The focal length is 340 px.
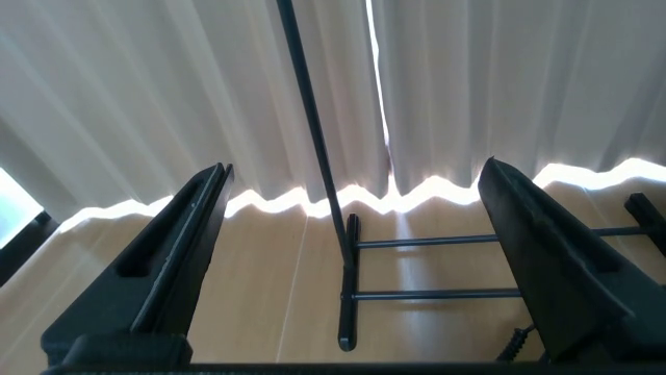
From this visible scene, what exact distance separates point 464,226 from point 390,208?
0.233m

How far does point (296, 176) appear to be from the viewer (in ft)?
3.868

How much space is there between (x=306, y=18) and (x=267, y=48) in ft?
0.397

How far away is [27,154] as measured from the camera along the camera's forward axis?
1.273 meters

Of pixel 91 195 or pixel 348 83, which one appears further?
pixel 91 195

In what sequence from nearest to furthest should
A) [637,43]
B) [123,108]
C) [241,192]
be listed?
1. [637,43]
2. [123,108]
3. [241,192]

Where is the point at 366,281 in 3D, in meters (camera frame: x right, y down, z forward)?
(0.102, 0.267, 0.941)

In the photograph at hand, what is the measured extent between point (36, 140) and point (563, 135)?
1715mm

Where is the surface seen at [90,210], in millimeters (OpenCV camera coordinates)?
(-1028, 116, 1468)

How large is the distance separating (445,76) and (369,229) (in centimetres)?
49.3

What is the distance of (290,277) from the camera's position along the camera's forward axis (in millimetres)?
1009

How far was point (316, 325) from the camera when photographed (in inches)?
34.59

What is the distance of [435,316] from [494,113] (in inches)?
21.94

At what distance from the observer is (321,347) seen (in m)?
0.829

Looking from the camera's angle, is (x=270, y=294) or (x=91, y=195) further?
(x=91, y=195)

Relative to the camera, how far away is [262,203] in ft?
4.125

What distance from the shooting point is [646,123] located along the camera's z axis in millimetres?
897

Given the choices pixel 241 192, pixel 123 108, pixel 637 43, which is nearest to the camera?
pixel 637 43

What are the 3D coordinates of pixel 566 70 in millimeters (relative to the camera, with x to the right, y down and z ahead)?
(571, -274, 823)

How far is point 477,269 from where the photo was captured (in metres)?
0.890

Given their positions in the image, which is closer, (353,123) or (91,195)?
(353,123)

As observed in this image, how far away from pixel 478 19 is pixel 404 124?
12.30 inches

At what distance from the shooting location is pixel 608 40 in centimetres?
77.2
